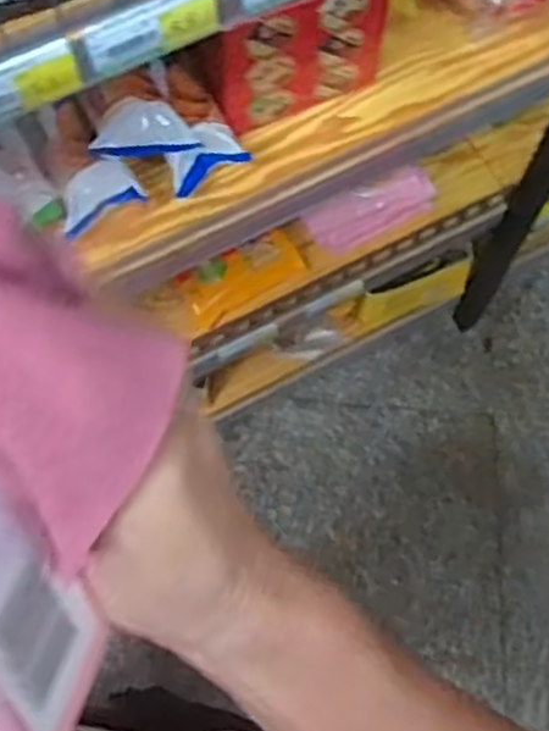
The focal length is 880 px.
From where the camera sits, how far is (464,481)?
140.1 centimetres

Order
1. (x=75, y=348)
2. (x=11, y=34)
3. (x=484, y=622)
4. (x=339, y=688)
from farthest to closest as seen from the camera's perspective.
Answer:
(x=484, y=622)
(x=11, y=34)
(x=339, y=688)
(x=75, y=348)

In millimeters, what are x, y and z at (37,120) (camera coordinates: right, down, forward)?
(-200, -206, 708)

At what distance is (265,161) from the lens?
0.78 meters

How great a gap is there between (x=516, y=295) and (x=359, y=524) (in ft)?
1.48

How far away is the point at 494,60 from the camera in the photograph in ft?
2.62

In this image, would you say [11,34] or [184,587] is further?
[11,34]

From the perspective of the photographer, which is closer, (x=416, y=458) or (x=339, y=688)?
(x=339, y=688)

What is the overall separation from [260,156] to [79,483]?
608 mm

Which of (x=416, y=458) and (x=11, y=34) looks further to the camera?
(x=416, y=458)

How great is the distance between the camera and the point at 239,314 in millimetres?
1034

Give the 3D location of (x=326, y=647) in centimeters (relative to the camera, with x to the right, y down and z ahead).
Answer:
(1.4, 7.8, 26.6)

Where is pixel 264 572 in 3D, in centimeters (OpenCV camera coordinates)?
(-0.3, 5.6, 25.8)

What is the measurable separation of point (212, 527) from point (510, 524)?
121.1cm

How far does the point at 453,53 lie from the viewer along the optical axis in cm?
80.7

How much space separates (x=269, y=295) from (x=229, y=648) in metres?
0.80

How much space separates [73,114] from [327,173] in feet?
0.77

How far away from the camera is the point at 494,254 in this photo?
46.70 inches

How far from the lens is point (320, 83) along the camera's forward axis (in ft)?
2.50

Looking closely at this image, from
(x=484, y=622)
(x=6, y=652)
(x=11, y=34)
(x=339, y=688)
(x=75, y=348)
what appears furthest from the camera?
(x=484, y=622)

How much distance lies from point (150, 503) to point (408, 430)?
4.030 ft

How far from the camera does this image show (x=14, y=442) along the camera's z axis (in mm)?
207

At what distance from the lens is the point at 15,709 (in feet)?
0.76
